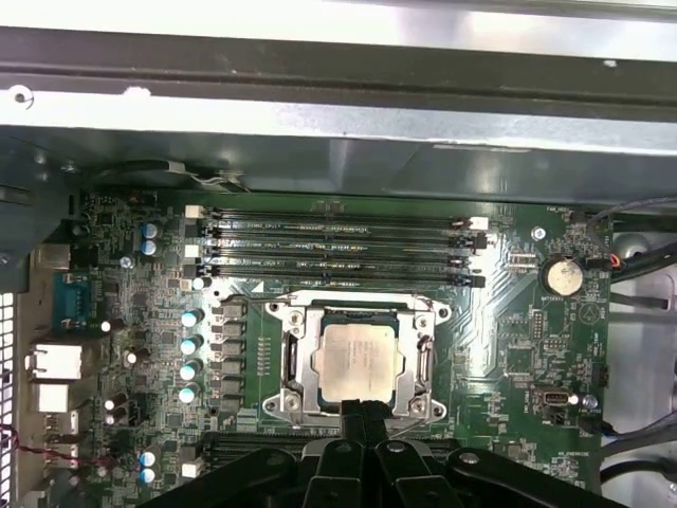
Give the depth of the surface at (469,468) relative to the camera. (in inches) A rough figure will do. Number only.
4
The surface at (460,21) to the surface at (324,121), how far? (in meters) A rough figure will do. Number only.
0.22
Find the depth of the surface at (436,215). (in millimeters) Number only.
232
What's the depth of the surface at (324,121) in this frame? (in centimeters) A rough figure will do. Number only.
8
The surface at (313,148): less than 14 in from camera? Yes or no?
yes
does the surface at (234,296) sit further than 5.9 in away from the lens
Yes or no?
yes
